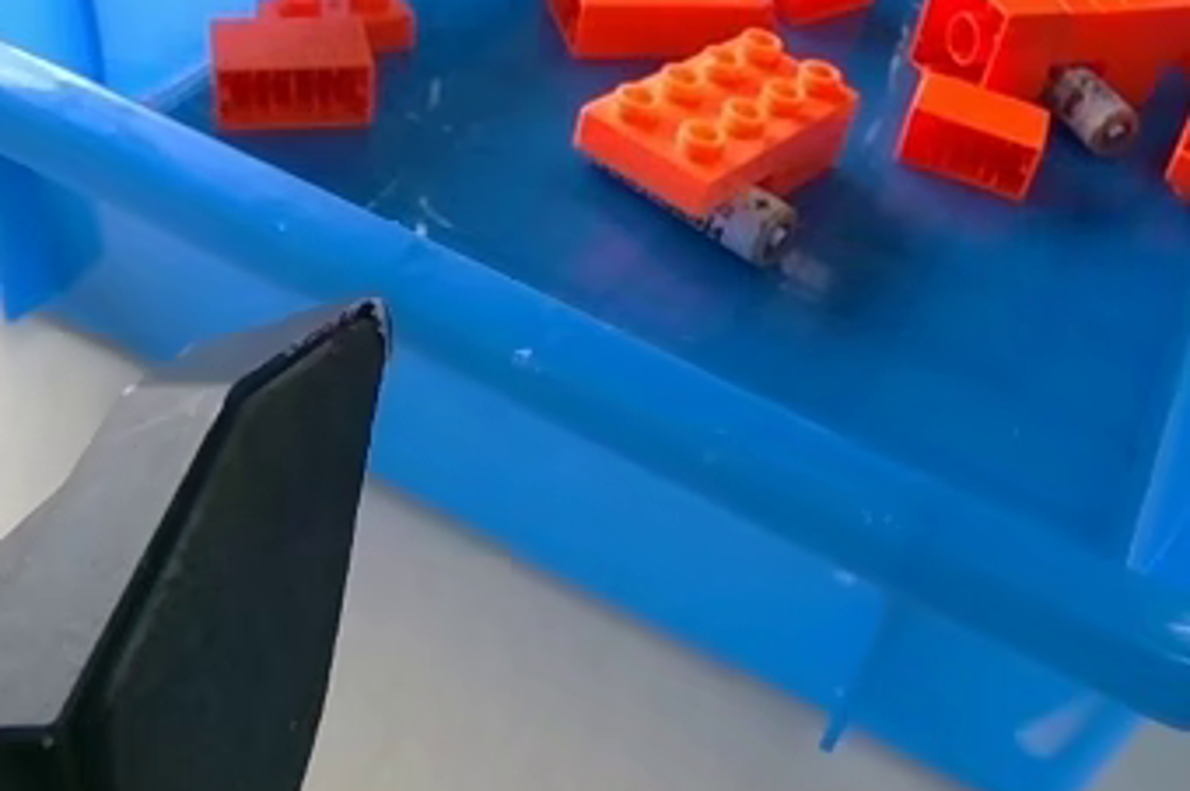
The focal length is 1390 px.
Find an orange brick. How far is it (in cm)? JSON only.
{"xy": [740, 117], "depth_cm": 26.7}
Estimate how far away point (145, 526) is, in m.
0.07
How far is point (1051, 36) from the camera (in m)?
0.32
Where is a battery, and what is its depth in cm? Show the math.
Location: (1097, 117)
Edges: (1051, 75), (1129, 145)
Apparent span = √((1129 − 1051)² + (145 − 75)²) = 105 px
True span ≈ 2.5 cm
Distance = focal length × true span ÷ apparent span = 1390 × 2.5 ÷ 105 = 33.1 cm
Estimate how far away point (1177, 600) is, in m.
0.15
